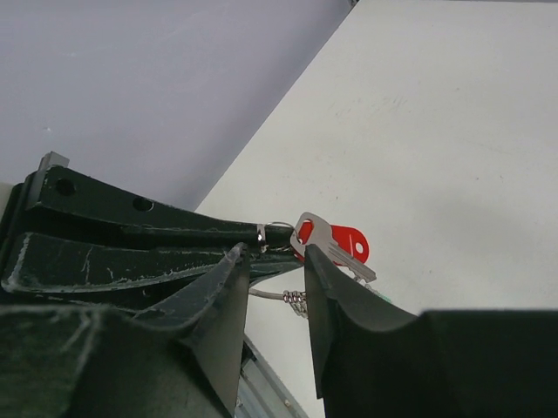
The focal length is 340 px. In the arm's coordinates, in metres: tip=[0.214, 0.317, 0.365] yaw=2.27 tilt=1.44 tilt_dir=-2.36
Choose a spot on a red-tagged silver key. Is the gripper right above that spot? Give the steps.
Red-tagged silver key: at (320, 237)
Spot straight below the gripper: (434, 352)
Offset right in the picture ≈ 0.011 m, ignoring height (the point only appears left of the landing spot because of the viewpoint)
Offset up in the picture ≈ 0.014 m
Picture right, in the arm's axes = (cos(yaw), sin(yaw)) = (cos(2.27), sin(2.27)) = (-0.644, 0.765)
Picture up, in the arm's axes = (-sin(yaw), cos(yaw)) = (-0.765, -0.644)
Move = offset right × picture right + offset up × picture up = 0.011 × (-0.644, 0.765) + 0.014 × (-0.765, -0.644) = (-0.018, -0.001) m
New position = tip + move = (0.214, 0.317) + (-0.018, -0.001) = (0.196, 0.316) m
Distance to move = √((-0.018)² + (-0.001)²) = 0.018 m
Lined up (within 0.02 m)? 0.018 < 0.02, so yes
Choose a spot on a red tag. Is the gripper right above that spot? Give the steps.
Red tag: at (345, 239)
Spot straight below the gripper: (434, 352)
Offset right in the picture ≈ 0.018 m, ignoring height (the point only appears left of the landing spot because of the viewpoint)
Offset up in the picture ≈ 0.018 m
Picture right, in the arm's axes = (cos(yaw), sin(yaw)) = (cos(2.27), sin(2.27)) = (-0.644, 0.765)
Picture up, in the arm's axes = (-sin(yaw), cos(yaw)) = (-0.765, -0.644)
Move = offset right × picture right + offset up × picture up = 0.018 × (-0.644, 0.765) + 0.018 × (-0.765, -0.644) = (-0.025, 0.002) m
New position = tip + move = (0.214, 0.317) + (-0.025, 0.002) = (0.189, 0.319) m
Distance to move = √((-0.025)² + 0.002²) = 0.025 m
Lined up (within 0.02 m)? 0.025 ≥ 0.02, so no
